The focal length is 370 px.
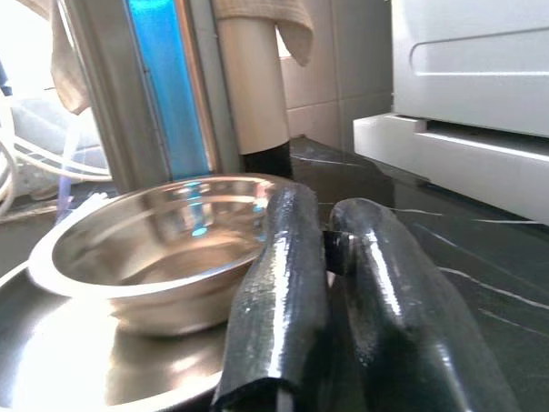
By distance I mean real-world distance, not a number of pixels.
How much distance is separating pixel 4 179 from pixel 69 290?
398 millimetres

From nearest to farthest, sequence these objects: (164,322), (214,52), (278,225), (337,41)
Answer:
1. (278,225)
2. (164,322)
3. (214,52)
4. (337,41)

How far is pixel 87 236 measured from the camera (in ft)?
0.66

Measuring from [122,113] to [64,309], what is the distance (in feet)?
0.48

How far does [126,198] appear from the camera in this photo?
0.728 ft

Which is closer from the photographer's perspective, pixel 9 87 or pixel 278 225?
pixel 278 225

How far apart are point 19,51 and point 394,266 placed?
57.7cm

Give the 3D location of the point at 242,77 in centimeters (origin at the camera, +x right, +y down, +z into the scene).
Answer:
(-3.4, -13.6, 38.2)

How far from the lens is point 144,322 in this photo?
0.16 m

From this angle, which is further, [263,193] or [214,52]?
[214,52]

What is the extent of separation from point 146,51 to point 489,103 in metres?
0.29

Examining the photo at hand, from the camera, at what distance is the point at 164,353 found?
166mm

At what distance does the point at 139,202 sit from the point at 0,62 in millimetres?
391

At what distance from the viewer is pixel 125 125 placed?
277 millimetres

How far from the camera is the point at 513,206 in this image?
0.31 m

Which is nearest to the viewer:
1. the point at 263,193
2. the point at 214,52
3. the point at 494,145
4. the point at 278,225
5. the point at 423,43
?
the point at 278,225

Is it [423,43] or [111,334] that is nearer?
[111,334]

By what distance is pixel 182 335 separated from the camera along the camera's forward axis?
0.555ft

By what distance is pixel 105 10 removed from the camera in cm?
24.6

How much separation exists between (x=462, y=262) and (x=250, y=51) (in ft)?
0.95

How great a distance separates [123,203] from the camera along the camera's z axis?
0.722 feet

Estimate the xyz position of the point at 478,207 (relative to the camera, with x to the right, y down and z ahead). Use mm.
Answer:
(159, 1, 281)

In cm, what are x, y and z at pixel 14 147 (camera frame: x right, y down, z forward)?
(-30.2, -6.8, 41.9)
